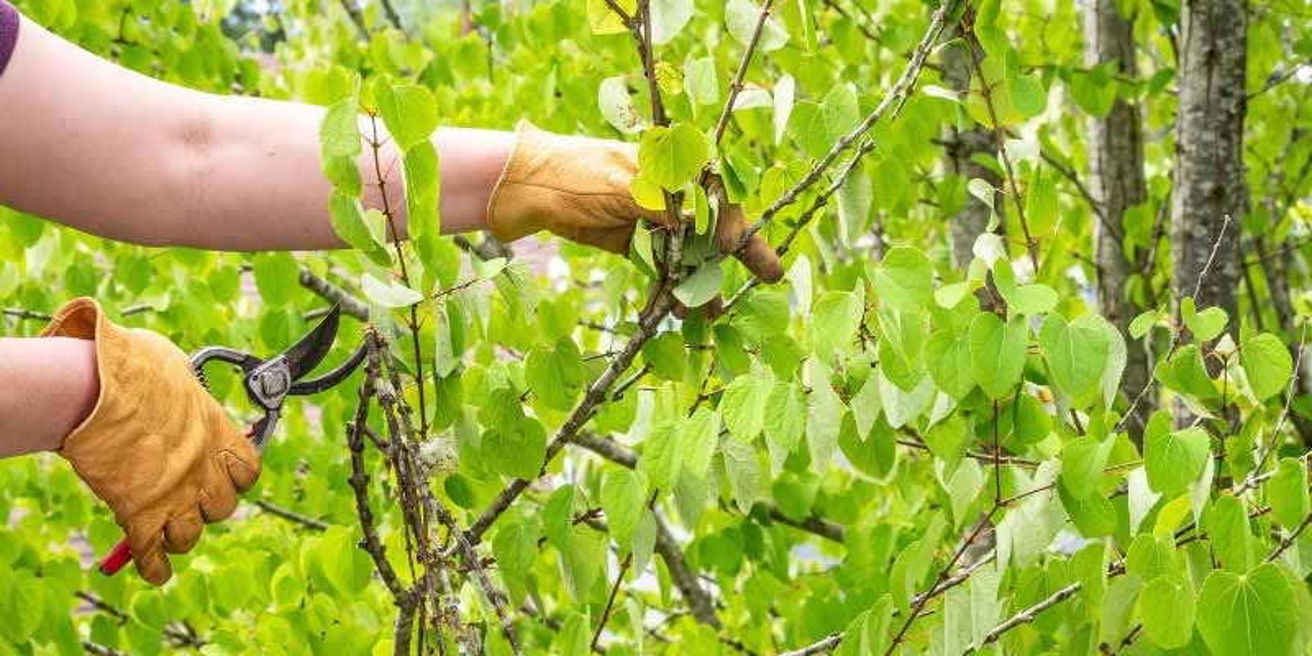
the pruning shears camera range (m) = 1.41
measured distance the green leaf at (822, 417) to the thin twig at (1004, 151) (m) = 0.26
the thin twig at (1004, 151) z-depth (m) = 1.42
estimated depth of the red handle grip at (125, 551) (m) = 1.45
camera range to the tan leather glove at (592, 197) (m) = 1.35
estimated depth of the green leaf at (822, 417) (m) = 1.28
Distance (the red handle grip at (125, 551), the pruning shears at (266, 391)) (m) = 0.15
